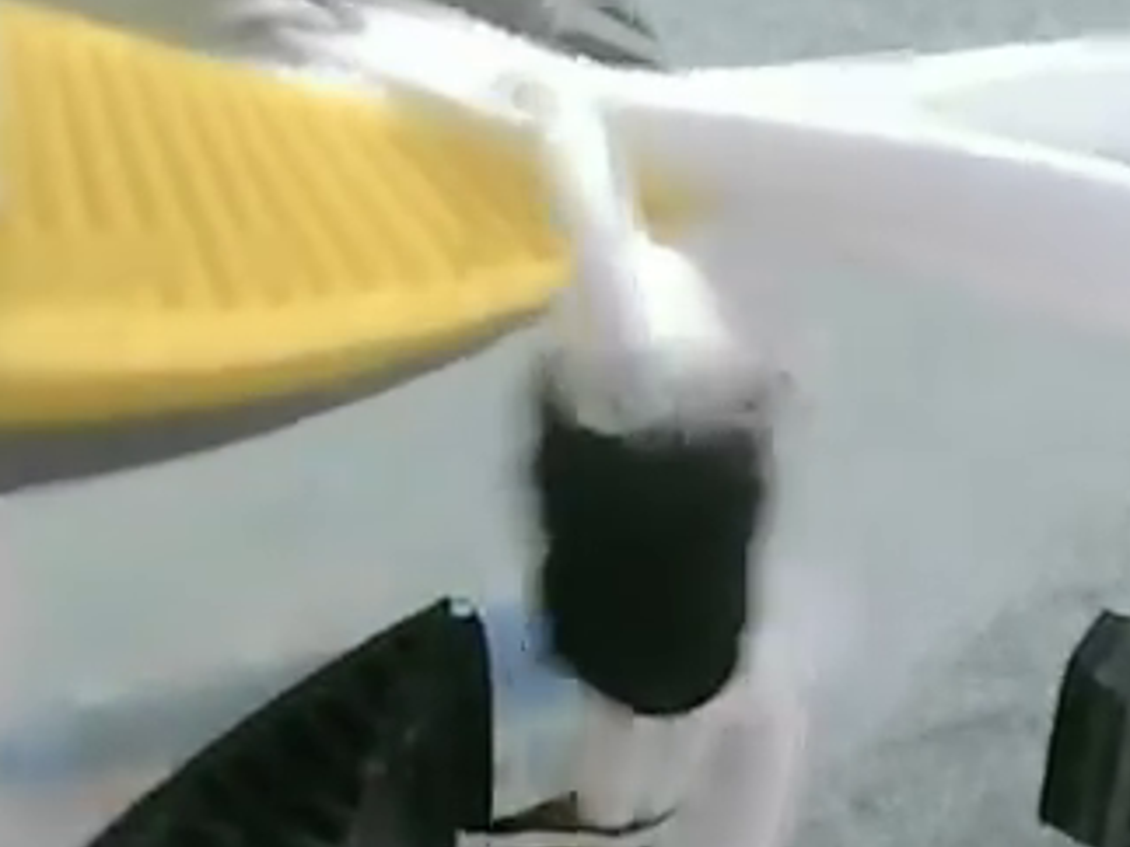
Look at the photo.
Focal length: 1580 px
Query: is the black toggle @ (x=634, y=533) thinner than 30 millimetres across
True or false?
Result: True
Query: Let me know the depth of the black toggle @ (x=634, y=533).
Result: I'd estimate 12.1 centimetres.
